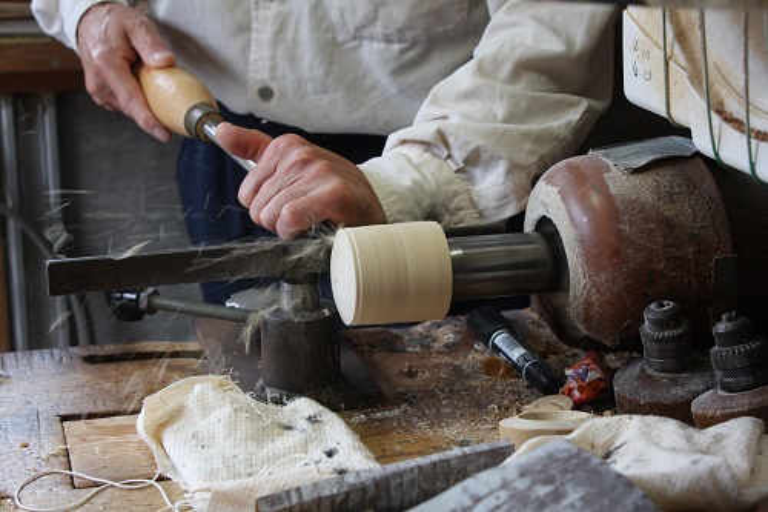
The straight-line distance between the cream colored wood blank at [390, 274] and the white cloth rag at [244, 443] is 0.17m.
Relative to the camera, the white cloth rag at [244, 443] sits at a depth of 1.29m.
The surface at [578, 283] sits 1.35m from the camera.
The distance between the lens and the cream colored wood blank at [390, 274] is 1.34m.
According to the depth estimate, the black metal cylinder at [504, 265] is 1.39m from the camera.
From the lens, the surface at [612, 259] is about 1.33m away.
